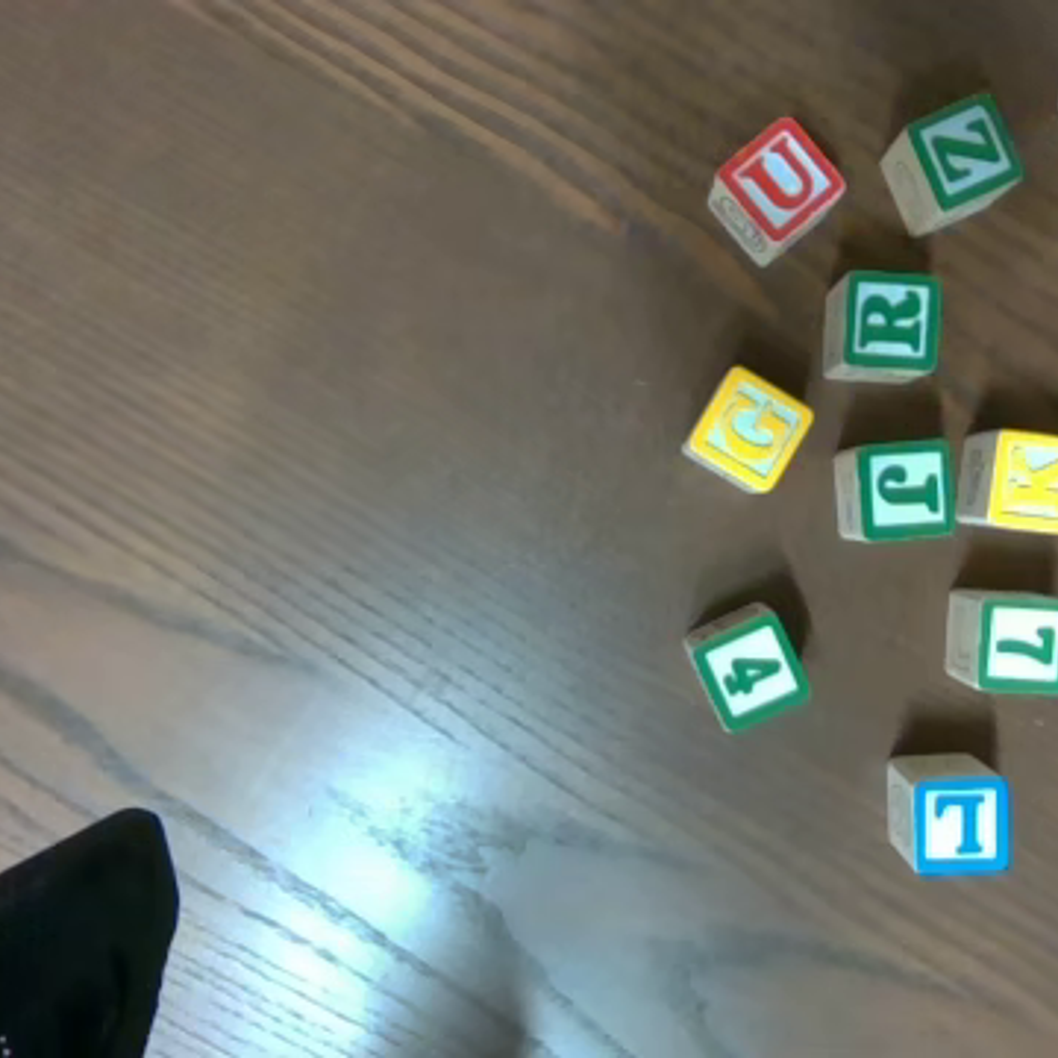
Question: To push the cube at pixel (950, 163) toward the yellow block at pixel (753, 424), should I put my hand on the right or left side of the cube at pixel (950, 163), as seen from the camera?
Answer: right

Question: Would a gripper moving from the yellow block at pixel (753, 424) to the cube at pixel (950, 163) need to go leftward in the frame?
Answer: no

